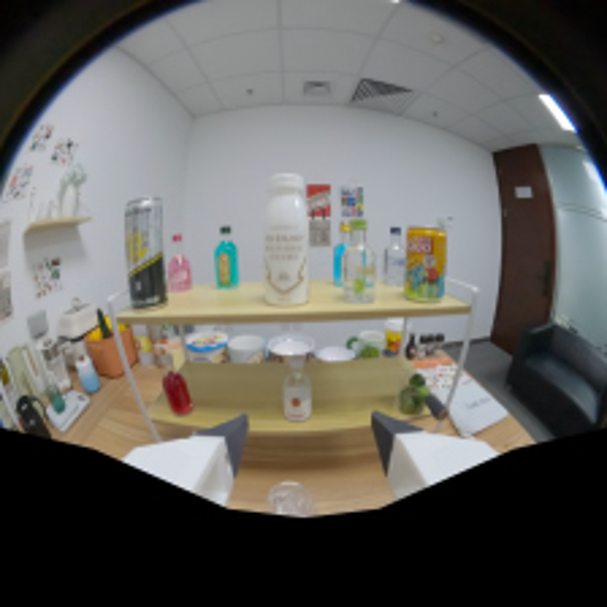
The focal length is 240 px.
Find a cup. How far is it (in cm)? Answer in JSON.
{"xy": [239, 353], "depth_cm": 67.7}
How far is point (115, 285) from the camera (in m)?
1.01
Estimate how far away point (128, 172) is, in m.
0.95
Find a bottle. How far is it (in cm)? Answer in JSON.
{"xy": [285, 231], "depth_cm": 24.0}
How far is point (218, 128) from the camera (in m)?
1.69
